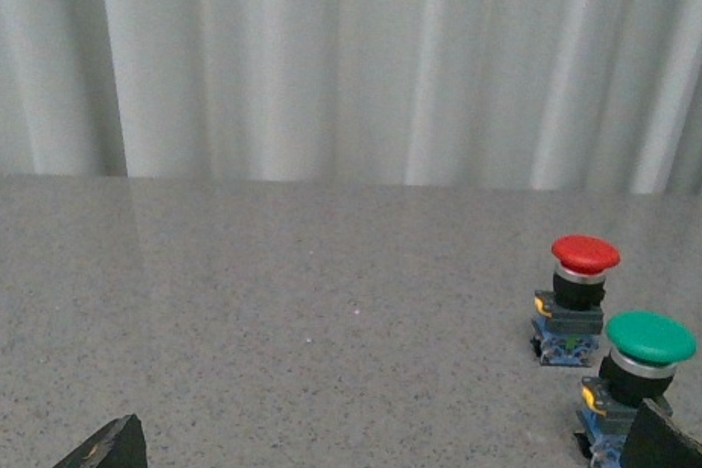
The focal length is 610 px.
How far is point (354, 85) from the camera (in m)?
0.649
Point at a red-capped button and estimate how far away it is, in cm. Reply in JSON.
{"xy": [582, 254], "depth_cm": 34.8}
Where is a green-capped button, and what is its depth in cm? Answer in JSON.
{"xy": [649, 338], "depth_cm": 27.1}
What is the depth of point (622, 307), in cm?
44.8
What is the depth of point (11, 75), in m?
0.645
